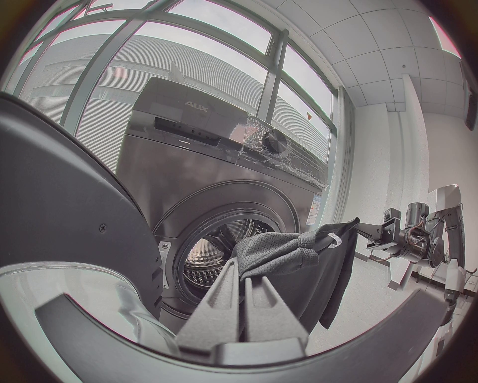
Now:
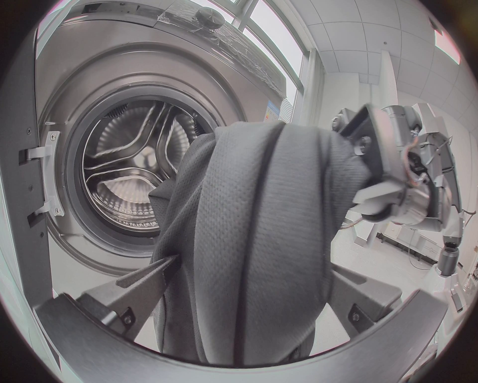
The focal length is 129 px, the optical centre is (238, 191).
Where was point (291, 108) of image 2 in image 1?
[326, 151]
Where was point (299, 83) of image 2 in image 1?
[331, 125]
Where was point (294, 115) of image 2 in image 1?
[329, 157]
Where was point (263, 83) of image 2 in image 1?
[311, 184]
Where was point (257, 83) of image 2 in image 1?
[306, 186]
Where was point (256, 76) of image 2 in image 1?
[306, 182]
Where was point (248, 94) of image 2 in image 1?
[300, 199]
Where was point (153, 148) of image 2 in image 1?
hidden
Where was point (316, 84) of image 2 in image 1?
[348, 124]
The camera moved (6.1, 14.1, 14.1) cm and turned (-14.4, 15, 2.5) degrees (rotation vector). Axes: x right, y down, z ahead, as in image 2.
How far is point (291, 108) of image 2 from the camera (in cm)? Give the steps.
Same point in image 1: (326, 151)
Lens distortion: too large to triangulate
Estimated depth ≈ 172.6 cm
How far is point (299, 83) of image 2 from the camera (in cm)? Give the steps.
Same point in image 1: (331, 125)
Lens distortion: too large to triangulate
Estimated depth ≈ 156.5 cm
